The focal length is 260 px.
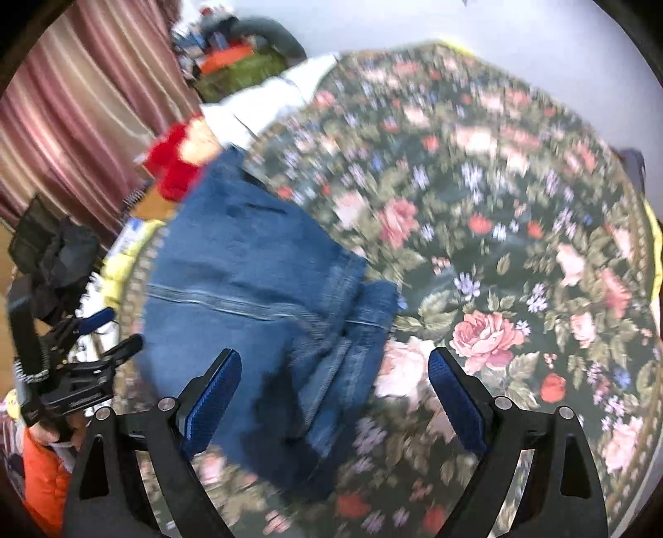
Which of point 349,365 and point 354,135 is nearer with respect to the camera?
point 349,365

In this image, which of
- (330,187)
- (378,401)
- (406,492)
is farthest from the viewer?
(330,187)

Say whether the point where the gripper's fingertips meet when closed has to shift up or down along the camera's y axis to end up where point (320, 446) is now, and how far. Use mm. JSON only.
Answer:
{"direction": "down", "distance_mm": 86}

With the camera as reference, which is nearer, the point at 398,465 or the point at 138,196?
the point at 398,465

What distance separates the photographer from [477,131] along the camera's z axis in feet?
0.774

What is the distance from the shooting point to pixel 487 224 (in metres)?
0.210

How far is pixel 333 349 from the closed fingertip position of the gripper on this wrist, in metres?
0.056

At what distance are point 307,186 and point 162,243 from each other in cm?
21.1

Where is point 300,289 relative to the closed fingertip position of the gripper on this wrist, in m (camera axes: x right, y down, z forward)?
(-0.026, -0.029, 0.056)

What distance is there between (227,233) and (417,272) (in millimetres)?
191

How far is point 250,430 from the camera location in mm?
148

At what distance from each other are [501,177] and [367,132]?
0.660 ft

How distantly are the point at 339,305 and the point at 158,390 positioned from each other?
19.2 centimetres

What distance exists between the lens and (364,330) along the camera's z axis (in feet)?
0.635

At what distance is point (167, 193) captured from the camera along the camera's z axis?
0.443 m

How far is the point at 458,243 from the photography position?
8.79 inches

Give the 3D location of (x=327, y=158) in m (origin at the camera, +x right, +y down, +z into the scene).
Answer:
(-0.011, -0.177, 0.344)

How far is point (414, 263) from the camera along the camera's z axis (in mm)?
249

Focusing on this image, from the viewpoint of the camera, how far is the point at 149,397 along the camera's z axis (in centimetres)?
26.5

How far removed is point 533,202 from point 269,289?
268 millimetres

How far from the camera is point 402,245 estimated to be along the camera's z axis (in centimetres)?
26.1

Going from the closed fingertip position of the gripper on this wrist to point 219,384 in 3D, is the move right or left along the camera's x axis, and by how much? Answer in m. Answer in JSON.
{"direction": "left", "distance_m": 0.046}

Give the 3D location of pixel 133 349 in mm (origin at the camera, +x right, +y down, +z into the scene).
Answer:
(-187, 66, 176)

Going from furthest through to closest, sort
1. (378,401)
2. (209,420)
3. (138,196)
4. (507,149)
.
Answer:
(138,196) → (507,149) → (378,401) → (209,420)

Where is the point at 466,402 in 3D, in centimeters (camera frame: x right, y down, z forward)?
(4.6, 4.2, 7.2)

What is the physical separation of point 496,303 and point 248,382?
0.686 ft

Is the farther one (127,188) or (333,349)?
(127,188)
